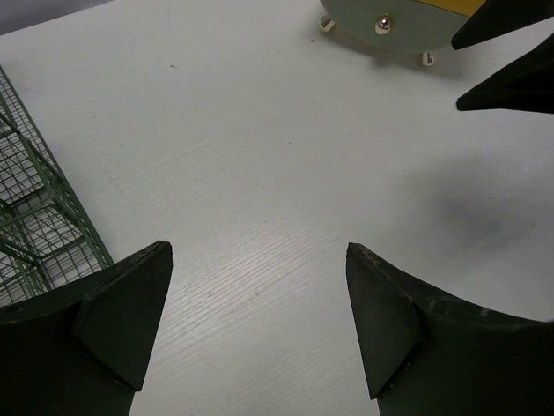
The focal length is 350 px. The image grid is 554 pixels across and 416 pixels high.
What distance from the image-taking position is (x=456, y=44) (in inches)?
11.63

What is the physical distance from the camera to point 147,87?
0.455 metres

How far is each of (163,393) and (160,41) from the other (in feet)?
1.480

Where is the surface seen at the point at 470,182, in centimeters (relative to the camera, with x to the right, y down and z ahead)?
(23.6, -3.1, 42.4)

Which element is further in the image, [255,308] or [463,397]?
[255,308]

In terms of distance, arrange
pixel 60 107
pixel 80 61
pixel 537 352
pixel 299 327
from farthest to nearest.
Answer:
pixel 80 61 > pixel 60 107 > pixel 299 327 > pixel 537 352

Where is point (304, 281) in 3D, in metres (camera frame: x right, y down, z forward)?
(0.028, 0.077, 0.360)

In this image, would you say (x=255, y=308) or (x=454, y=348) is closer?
(x=454, y=348)

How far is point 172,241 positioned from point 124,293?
0.906 feet

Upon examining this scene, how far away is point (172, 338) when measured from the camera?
329mm

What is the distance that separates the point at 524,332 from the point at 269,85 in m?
0.463

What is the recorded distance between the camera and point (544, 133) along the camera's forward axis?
46.3cm

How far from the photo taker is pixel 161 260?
0.135 meters

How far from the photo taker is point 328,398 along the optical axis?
0.316 m

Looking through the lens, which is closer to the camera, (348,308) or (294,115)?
(348,308)

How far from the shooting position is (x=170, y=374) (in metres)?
0.316

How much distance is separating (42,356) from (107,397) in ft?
0.113

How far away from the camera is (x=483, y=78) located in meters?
0.500

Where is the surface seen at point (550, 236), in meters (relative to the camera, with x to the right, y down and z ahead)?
(0.314, 0.033, 0.400)

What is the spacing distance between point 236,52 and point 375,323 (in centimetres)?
47.1

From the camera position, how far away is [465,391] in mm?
62

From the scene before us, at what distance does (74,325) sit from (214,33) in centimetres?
51.4

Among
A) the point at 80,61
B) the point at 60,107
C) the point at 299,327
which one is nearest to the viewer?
the point at 299,327
